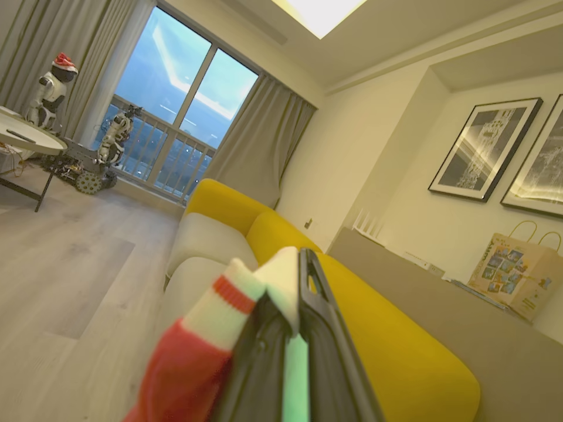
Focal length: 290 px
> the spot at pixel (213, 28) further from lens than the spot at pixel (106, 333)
Yes
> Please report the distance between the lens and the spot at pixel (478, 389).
2.8 ft
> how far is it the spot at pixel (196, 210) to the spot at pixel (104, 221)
2.5 ft
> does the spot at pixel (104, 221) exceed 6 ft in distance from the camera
Yes
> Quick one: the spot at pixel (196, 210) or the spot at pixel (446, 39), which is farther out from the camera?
The spot at pixel (196, 210)
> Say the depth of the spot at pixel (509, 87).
5.7 ft
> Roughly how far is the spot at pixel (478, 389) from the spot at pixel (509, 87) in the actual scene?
5.9 ft
